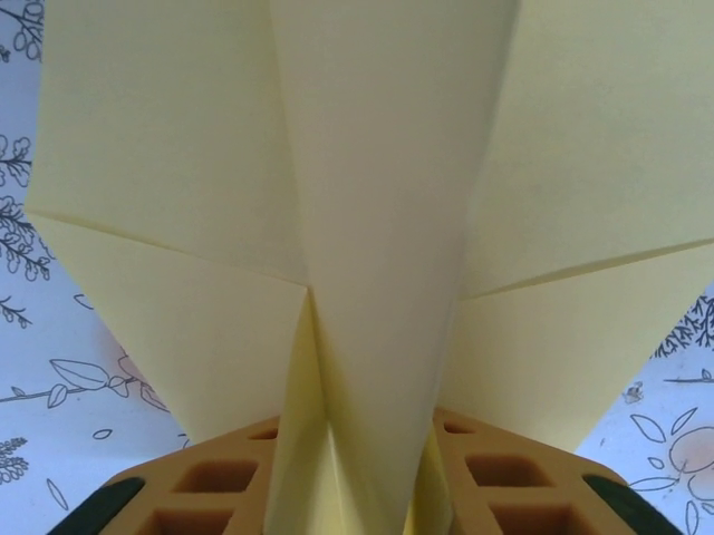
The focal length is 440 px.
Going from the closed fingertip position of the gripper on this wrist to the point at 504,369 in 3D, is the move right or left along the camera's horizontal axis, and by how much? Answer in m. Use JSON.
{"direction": "right", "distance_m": 0.029}

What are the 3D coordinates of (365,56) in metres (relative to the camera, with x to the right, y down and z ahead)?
(0.002, -0.037, 0.076)

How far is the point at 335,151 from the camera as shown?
0.261 ft

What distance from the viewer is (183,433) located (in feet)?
0.31

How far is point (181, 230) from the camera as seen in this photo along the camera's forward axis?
83mm

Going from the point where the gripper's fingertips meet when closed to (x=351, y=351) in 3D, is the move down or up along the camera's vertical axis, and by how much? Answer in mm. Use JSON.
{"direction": "up", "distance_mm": 18}

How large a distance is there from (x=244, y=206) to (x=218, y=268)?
0.01m

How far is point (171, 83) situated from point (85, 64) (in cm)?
1.5

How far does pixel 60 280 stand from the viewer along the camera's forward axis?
87 mm

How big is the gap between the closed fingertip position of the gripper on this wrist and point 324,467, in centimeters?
1.1

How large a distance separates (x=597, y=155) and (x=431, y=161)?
31 mm

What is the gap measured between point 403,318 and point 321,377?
2.1cm

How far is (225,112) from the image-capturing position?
0.259 ft

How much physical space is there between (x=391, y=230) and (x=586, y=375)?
0.167 ft

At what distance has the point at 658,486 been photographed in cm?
9.9

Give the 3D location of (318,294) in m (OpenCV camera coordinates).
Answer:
(-0.007, 0.005, 0.086)

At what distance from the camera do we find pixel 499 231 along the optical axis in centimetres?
8.4

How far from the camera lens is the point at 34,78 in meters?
0.08

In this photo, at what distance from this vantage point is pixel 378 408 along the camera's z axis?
0.287 ft

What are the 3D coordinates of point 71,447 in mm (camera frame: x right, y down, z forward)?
(-61, 40, 95)

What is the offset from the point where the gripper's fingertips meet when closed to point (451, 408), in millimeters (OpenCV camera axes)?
(19, -5, -2)

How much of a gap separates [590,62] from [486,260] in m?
0.04
